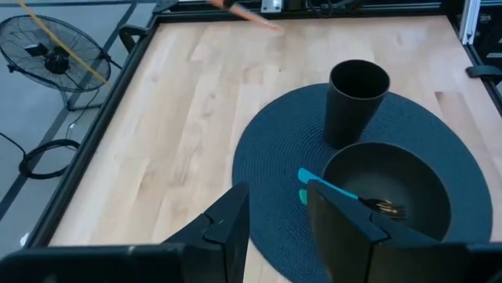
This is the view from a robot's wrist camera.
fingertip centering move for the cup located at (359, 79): 143mm to the right, 18mm up
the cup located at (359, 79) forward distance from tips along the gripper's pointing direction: 280mm
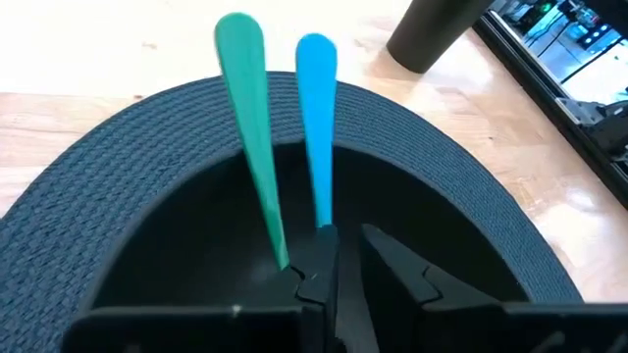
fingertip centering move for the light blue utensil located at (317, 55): 10mm to the left, 58mm up
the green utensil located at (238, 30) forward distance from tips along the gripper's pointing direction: 11mm
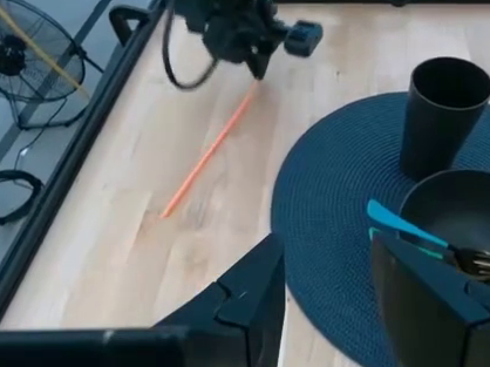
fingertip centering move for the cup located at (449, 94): 160mm to the right, 2mm up
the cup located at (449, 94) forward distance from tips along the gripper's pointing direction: 316mm
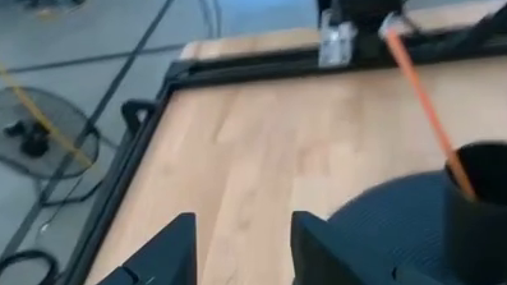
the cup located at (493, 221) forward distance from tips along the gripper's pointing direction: 185mm
